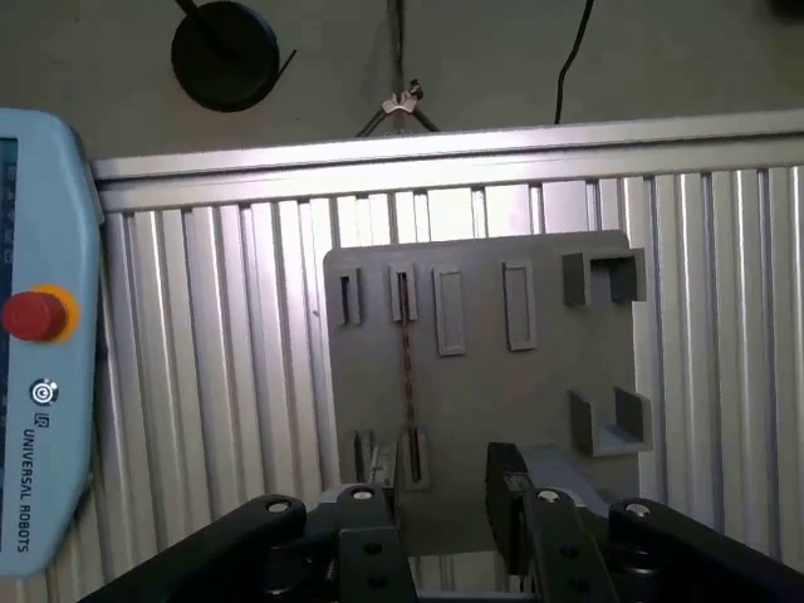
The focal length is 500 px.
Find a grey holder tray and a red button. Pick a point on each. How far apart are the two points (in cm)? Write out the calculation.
Grey holder tray: at (520, 329), depth: about 32.9 cm
Red button: at (34, 314), depth: about 28.6 cm
Gap across the image: about 29.3 cm
Depth gap = 32.9 - 28.6 = 4.3 cm
Total distance = sqrt(gap across the image^2 + depth gap^2) = sqrt(29.3^2 + 4.3^2) = 29.6 cm
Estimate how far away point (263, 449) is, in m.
0.344
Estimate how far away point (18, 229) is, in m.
0.301
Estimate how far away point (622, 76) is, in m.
1.107
